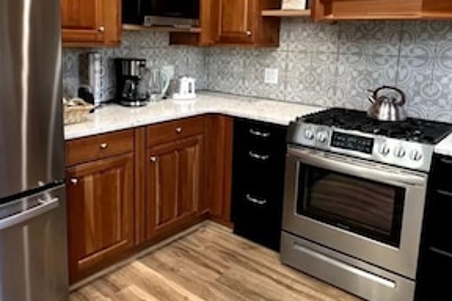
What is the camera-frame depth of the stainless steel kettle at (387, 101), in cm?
256.5
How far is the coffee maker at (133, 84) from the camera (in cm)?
298.8
